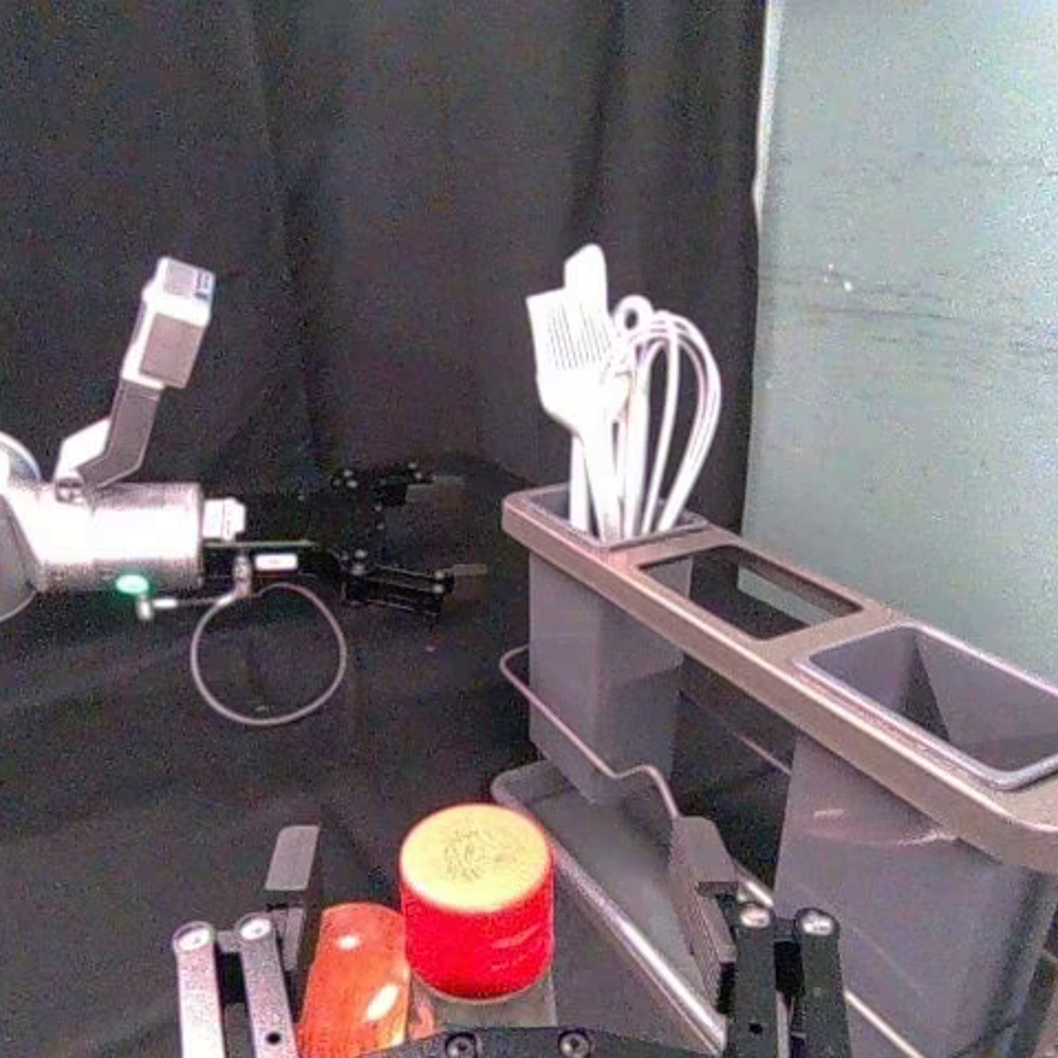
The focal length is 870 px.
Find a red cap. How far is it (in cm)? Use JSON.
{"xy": [474, 865], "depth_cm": 16.2}
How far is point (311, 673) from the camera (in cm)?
54.9
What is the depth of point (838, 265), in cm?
85.5
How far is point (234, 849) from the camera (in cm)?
40.8
